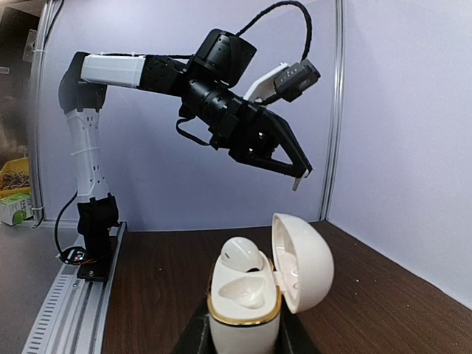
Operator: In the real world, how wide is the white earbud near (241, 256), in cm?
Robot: 1.4 cm
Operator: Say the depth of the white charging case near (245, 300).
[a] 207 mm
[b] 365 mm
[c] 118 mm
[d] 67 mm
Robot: d
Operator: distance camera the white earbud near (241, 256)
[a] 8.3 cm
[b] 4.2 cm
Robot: a
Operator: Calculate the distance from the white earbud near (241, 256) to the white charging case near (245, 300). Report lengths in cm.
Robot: 1.8 cm
